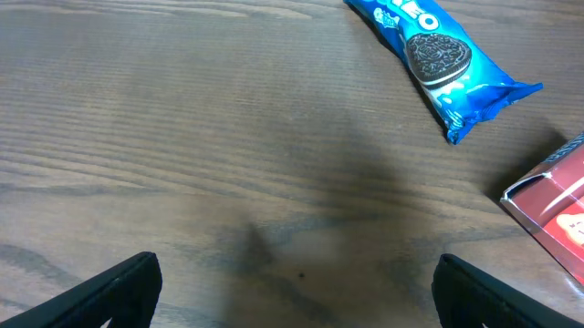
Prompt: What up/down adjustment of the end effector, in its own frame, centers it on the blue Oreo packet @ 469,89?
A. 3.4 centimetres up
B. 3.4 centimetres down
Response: A

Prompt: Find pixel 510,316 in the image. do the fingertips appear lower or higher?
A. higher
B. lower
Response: A

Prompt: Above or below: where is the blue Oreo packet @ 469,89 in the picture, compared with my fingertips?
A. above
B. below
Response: A

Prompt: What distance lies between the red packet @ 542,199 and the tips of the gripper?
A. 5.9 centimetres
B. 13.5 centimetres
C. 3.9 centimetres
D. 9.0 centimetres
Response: B

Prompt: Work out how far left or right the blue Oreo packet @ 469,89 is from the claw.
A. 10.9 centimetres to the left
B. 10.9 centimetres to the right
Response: B

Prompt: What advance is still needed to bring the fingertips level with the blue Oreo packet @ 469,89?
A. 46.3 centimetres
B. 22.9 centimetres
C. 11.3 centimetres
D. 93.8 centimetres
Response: C

